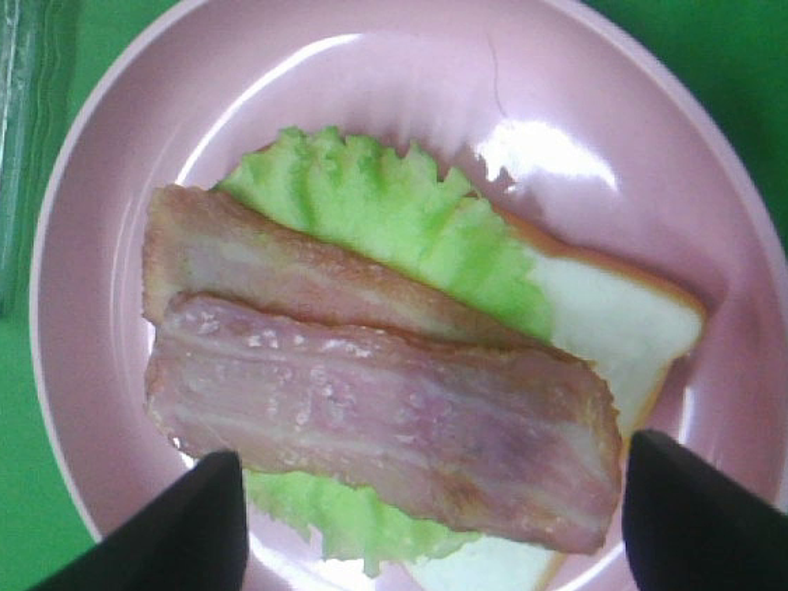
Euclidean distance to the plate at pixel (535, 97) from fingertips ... 0.115 meters
